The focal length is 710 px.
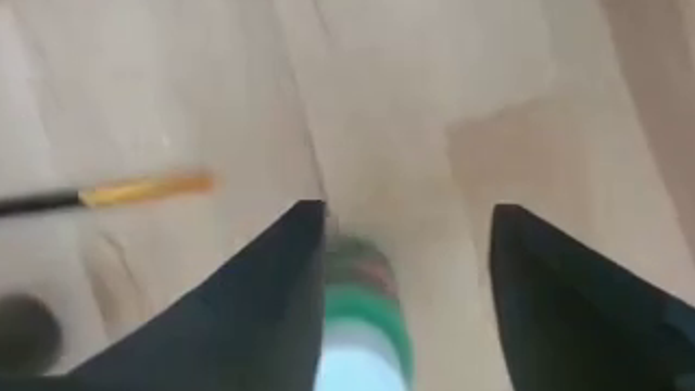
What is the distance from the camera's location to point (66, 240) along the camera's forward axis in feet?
0.850

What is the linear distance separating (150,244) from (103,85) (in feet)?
0.196

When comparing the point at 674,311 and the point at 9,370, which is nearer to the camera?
the point at 674,311

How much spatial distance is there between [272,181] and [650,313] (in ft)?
0.630

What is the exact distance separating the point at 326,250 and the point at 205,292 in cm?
18.1

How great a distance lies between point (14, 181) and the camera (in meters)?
0.256

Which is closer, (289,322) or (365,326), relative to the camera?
(289,322)

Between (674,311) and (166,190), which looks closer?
(674,311)

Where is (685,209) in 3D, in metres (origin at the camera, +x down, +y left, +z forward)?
(0.005, -0.122, 0.254)

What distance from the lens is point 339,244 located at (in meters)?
0.257

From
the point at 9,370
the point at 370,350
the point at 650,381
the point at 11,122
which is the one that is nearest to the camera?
the point at 650,381

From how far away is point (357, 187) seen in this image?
10.01 inches

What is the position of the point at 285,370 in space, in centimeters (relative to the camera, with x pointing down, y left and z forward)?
(1.7, 0.6, 7.2)

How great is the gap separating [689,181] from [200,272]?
0.180 metres

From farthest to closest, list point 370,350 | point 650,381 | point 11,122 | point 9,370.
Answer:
point 11,122 > point 9,370 > point 370,350 > point 650,381

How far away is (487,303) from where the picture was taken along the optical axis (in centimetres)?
26.1

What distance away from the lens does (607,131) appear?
0.250 meters

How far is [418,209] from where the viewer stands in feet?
0.838

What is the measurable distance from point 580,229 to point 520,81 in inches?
2.28

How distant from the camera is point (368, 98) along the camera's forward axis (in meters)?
0.249

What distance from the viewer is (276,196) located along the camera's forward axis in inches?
10.05

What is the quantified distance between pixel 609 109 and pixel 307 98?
0.108 meters

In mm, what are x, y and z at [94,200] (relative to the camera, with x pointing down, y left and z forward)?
(2, 91, 255)
